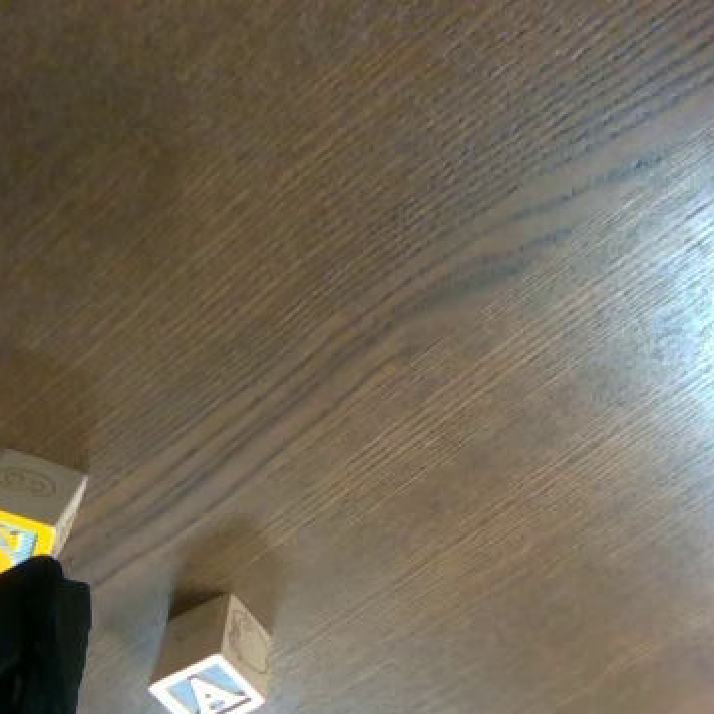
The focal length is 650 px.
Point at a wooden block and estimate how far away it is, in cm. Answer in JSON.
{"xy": [209, 680], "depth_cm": 22.4}
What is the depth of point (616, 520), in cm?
25.3
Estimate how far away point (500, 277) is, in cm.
21.1
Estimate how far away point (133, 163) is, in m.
0.186
